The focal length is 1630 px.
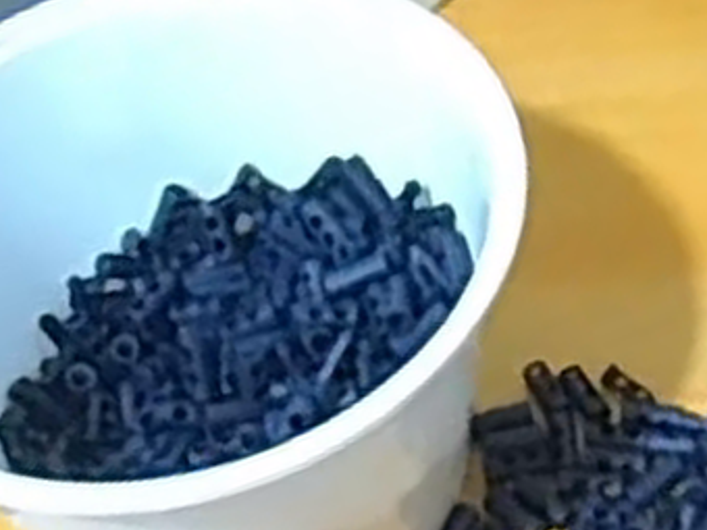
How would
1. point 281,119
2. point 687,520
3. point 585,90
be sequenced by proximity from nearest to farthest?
1. point 687,520
2. point 281,119
3. point 585,90

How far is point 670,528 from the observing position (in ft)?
1.404

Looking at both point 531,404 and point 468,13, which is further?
point 468,13

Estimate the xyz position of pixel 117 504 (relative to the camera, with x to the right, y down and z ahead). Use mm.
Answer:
(-49, 50, 346)

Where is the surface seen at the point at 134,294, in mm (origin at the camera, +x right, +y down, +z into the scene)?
(-64, 8, 483)

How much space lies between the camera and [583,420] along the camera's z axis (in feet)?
1.517

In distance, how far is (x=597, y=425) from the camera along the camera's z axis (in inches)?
18.12

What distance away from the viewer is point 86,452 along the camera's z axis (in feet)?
1.505

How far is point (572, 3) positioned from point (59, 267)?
219mm

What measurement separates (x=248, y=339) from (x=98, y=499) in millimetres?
116

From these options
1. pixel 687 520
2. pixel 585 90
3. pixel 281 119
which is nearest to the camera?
pixel 687 520

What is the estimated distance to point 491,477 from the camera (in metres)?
0.454

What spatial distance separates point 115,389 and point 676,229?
18.0 centimetres

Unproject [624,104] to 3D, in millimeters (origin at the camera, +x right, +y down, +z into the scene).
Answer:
(93, -55, 550)

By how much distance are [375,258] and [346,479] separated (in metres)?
0.074

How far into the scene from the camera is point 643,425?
0.458 m

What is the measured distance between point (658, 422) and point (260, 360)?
11.3 centimetres

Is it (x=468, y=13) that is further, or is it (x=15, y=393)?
(x=468, y=13)

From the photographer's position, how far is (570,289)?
1.627 feet

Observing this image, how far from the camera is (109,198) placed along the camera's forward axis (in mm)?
485

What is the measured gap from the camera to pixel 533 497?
1.469ft

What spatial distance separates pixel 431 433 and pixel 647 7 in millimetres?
227

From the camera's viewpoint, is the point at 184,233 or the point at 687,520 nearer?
the point at 687,520
